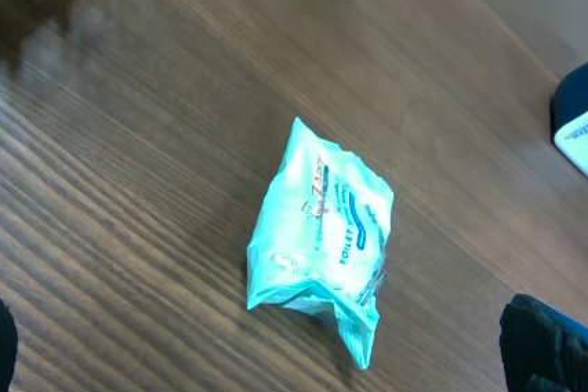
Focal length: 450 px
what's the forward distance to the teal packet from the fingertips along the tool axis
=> The teal packet: 10.1 centimeters.
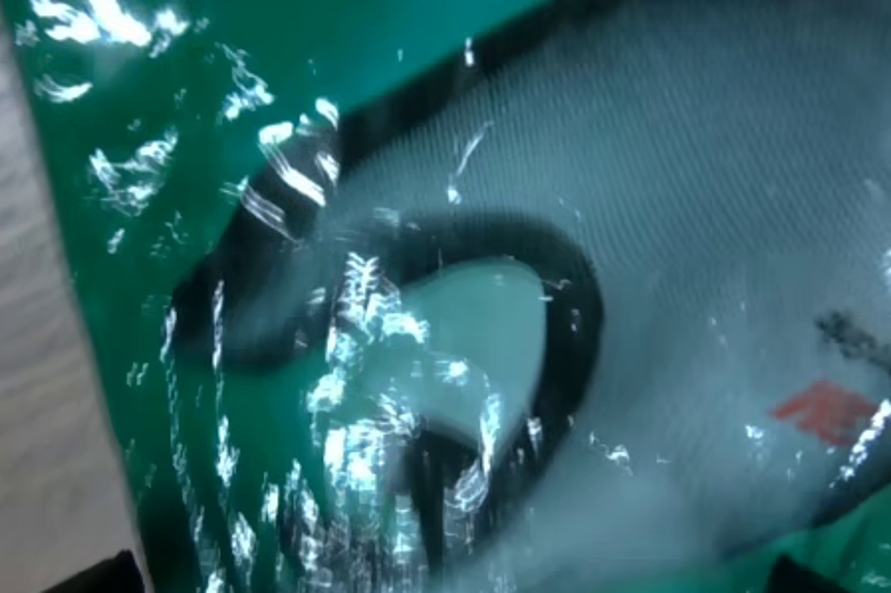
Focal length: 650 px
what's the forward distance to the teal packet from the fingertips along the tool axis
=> The teal packet: 1.4 centimeters.
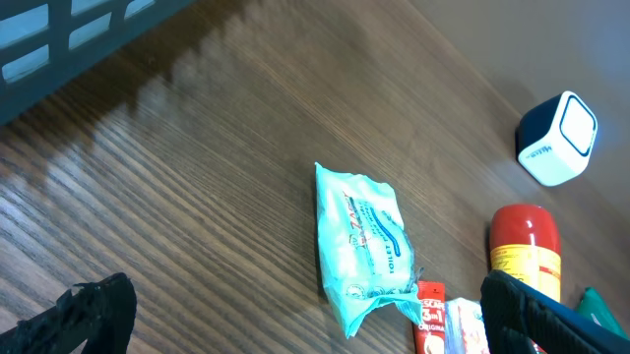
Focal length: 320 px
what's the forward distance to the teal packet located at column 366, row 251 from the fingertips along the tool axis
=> The teal packet located at column 366, row 251: 9.6 centimeters.
